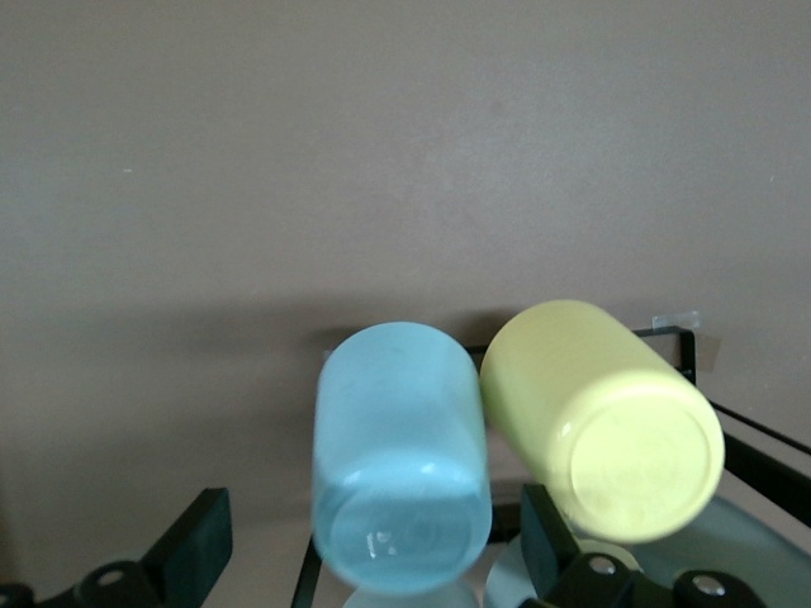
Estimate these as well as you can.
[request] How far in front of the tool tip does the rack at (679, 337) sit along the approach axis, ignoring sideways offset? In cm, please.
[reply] I'd say 15.3 cm.
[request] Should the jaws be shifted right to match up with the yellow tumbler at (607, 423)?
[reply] yep
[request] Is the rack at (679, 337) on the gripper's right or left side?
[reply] Right.
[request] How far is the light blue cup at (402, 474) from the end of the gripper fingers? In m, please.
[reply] About 0.014 m.
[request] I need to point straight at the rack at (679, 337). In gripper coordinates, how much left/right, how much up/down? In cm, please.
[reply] Go 18.4 cm to the right and 3.1 cm up.
